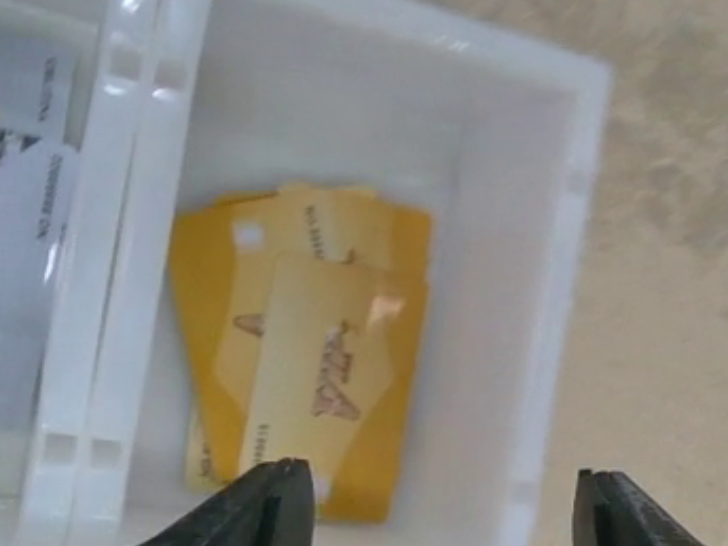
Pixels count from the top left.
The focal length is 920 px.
Q1. Find which of the spot at [563, 259] and the spot at [443, 299] lies farther from the camera.
A1. The spot at [443, 299].

Q2. Say which is more distant from the camera: the spot at [316, 248] or the spot at [104, 130].
A2. The spot at [316, 248].

Q3. From the camera's point of view, how much farther is the spot at [572, 492] than the spot at [208, 246]?
A3. 5 centimeters.

Q4. Judge whether the spot at [375, 356] lies more than 40 centimeters away from the camera. True or false?
A4. False.

Q5. I'm wondering how far the spot at [316, 248] is from the spot at [375, 356].
A5. 4 centimeters.

Q6. Using depth, how far is the spot at [563, 259] from the spot at [208, 246]?
A6. 11 centimeters.

